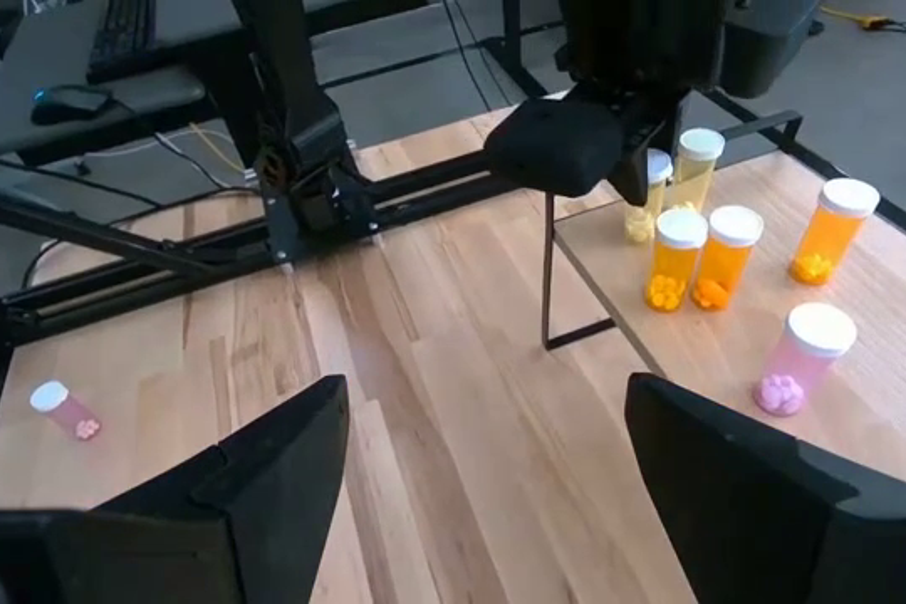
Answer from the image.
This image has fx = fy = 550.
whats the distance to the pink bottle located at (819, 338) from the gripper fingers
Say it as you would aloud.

Two hundred one millimetres

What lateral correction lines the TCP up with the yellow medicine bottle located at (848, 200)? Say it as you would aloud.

Right: two hundred seven millimetres

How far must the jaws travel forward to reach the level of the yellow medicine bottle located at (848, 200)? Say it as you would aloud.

One hundred ninety-seven millimetres

